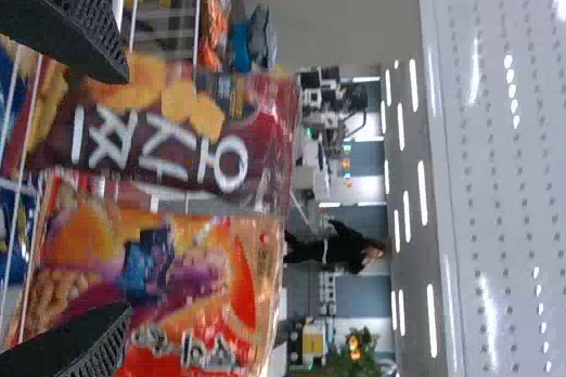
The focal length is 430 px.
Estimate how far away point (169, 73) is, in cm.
39.1
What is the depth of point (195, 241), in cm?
35.9
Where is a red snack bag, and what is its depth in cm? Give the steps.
Position in the image: (198, 277)
Edges: (35, 262), (275, 315)
Apparent size = sqrt((275 - 35)**2 + (315 - 262)**2) = 246 px
Physical size ~ 20.4 cm
Depth = focal length * physical size / apparent size = 430 * 20.4 / 246 = 35.7 cm
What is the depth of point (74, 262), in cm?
34.8
